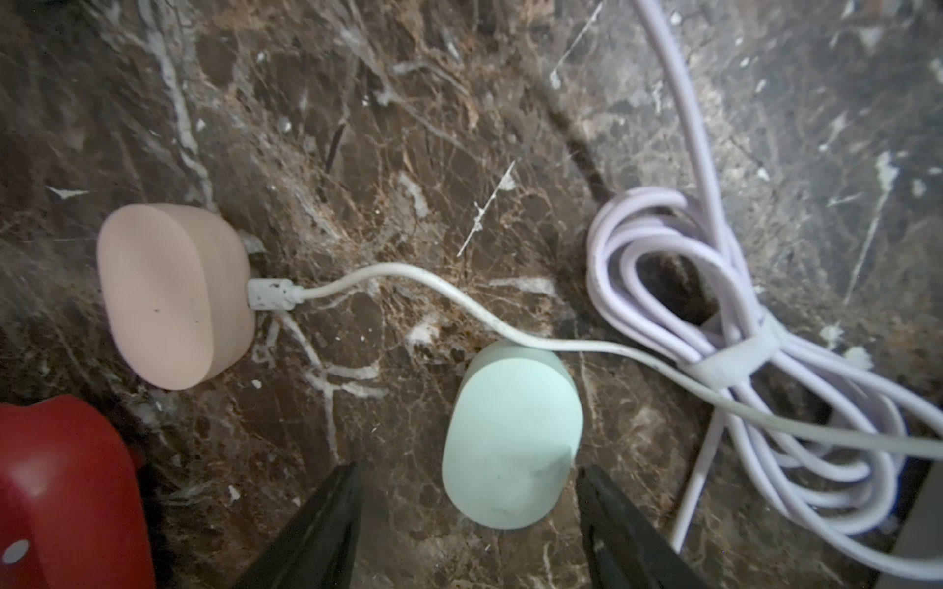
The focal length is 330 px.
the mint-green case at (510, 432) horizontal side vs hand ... right
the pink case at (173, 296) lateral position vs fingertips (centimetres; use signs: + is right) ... -9
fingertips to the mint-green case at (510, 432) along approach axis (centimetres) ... 1
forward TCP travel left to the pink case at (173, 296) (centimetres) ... 3
